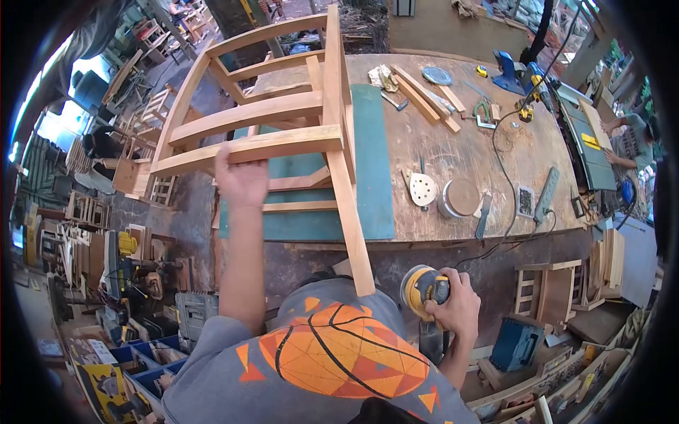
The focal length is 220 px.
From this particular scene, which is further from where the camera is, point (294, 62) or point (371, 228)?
point (371, 228)

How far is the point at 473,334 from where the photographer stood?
11.77 inches

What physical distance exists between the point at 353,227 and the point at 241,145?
0.22m

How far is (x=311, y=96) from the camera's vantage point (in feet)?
1.13

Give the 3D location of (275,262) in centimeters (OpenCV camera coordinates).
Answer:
(-53.5, 46.0, 174.3)

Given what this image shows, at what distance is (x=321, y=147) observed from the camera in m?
0.34

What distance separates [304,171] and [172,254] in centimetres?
212.0

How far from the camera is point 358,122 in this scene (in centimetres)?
80.3

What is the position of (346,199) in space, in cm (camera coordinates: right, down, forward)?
(0.9, -1.2, 31.5)

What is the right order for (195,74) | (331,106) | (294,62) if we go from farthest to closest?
(294,62) → (195,74) → (331,106)

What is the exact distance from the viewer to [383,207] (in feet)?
2.36

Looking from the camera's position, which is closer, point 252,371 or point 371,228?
point 252,371

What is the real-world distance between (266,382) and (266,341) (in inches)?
2.79

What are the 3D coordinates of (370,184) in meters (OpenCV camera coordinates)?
(0.108, -0.082, 0.747)

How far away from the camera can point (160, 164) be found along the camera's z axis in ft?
1.14

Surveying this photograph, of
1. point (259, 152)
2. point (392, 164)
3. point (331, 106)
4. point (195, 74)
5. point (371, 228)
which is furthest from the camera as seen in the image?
point (392, 164)

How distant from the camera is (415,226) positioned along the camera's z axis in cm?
73.5

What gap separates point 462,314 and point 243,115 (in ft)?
1.77

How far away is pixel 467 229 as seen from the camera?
704 millimetres

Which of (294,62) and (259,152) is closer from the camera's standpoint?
(259,152)

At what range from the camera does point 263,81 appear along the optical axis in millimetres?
994

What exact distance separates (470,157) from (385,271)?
1.06 m

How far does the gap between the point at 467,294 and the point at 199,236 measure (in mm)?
2265
